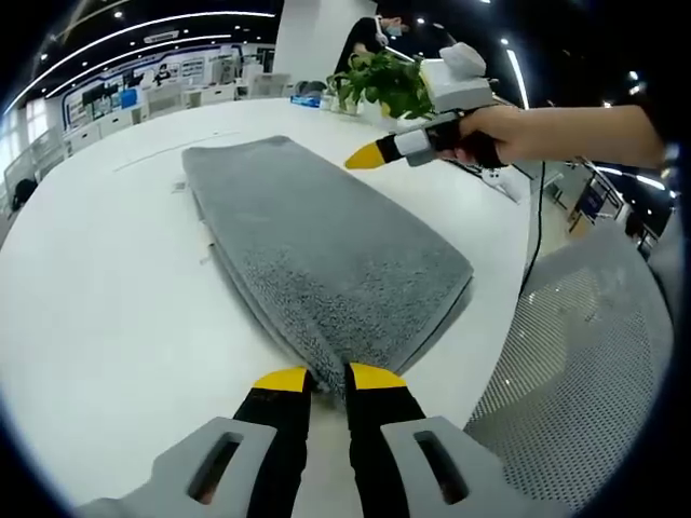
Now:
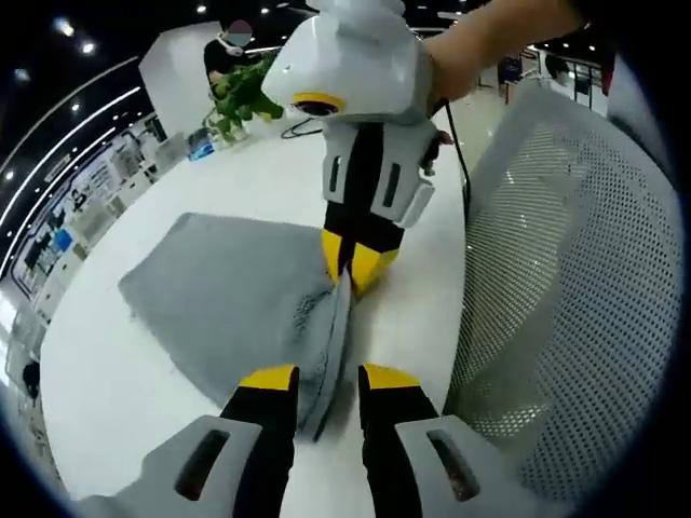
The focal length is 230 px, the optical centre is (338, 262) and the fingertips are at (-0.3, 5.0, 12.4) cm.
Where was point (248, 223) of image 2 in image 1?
[351, 180]
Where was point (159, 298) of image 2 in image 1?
[221, 185]
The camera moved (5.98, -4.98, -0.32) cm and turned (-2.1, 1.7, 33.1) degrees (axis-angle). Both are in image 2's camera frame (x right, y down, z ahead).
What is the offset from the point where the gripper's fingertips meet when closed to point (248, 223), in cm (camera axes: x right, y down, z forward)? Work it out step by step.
Match in image 1: (351, 180)
Lens distortion: too large to triangulate
Depth by eye ≈ 26.7 cm
Right of the camera ≈ -11.1 cm
Down from the camera ≈ -4.8 cm
From the fingertips = (right, down, depth) − fingertips = (-11.1, -4.8, 26.7) − (-0.3, 5.0, 12.4) = (-10.8, -9.8, 14.3) cm
Between the fingers? no
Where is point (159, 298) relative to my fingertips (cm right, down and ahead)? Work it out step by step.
Match in image 1: (221, 185)
Lens distortion: too large to triangulate
Depth by eye ≈ 21.1 cm
Right of the camera ≈ -21.5 cm
Down from the camera ≈ 4.3 cm
From the fingertips = (right, down, depth) − fingertips = (-21.5, 4.3, 21.1) − (-0.3, 5.0, 12.4) = (-21.2, -0.7, 8.7) cm
Between the fingers? no
